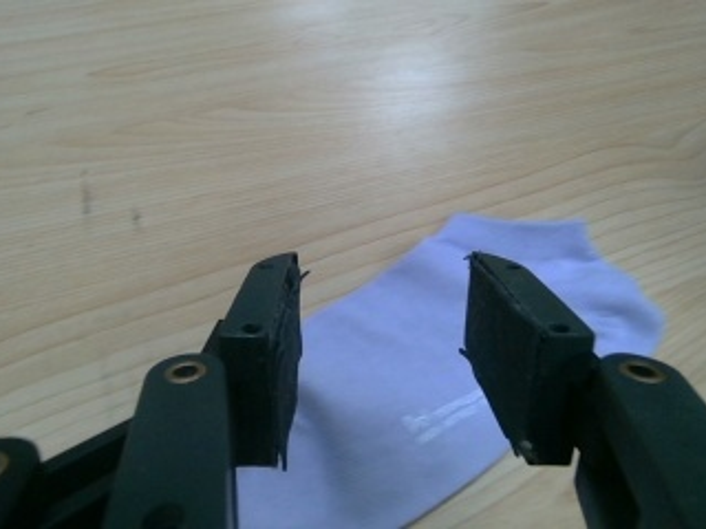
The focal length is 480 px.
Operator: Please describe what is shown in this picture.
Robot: The picture shows the two black jaws of an open gripper positioned above a lavender fabric item, which appears to be a sock, lying on a light wood-grain surface.
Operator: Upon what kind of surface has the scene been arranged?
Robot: It is a light-coloured surface with a wood-grain pattern.
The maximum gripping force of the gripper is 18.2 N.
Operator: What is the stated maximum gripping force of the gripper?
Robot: 18.2 N
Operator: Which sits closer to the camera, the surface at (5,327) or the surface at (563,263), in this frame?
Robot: The surface at (5,327).
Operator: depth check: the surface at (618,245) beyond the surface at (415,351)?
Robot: Yes.
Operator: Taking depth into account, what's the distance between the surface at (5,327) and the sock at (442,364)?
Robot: 6.6 inches.
